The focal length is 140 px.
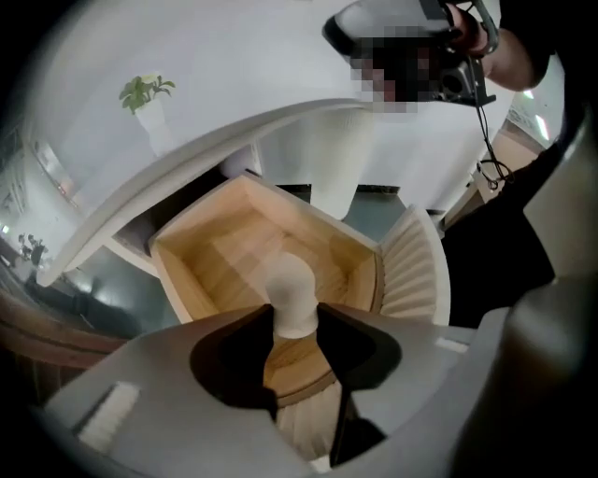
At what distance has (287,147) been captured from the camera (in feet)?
2.875

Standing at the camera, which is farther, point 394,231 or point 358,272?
point 358,272

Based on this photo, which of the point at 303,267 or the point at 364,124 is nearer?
the point at 303,267

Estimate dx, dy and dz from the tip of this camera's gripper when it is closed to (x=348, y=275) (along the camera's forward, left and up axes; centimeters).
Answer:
(13.9, -9.0, -2.0)

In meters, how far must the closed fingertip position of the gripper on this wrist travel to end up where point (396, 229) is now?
0.120

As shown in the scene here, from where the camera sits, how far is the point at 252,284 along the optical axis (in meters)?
0.239

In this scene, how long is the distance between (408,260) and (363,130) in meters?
0.664

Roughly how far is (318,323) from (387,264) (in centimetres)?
10.9

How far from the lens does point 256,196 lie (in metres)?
0.281

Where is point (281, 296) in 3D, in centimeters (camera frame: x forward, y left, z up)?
(9.4, 1.0, -4.2)

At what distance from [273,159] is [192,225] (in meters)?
0.908

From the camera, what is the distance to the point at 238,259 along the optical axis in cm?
26.2

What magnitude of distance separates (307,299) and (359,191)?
1.480 meters

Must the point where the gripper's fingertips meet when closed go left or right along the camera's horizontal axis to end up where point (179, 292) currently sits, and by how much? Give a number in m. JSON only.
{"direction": "left", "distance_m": 0.154}

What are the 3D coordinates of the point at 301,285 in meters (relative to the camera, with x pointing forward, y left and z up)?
(0.095, -0.004, -0.034)

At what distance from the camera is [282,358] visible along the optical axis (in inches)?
7.19

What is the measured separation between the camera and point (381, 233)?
1084mm

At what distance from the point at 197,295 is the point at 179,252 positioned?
0.112m

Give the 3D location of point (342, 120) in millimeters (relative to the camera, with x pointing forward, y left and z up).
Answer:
(477, -197, 489)

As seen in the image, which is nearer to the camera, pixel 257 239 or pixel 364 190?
pixel 257 239

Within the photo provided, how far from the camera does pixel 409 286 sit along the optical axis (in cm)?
9.9

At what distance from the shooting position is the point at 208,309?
0.606 feet

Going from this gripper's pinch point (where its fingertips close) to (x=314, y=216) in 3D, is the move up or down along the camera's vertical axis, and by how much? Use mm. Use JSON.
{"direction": "up", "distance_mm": 84}

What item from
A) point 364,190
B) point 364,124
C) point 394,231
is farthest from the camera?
point 364,190

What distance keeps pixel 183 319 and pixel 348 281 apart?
0.831 ft

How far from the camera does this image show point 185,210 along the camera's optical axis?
217mm

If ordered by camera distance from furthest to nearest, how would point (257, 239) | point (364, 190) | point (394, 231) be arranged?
point (364, 190) → point (257, 239) → point (394, 231)
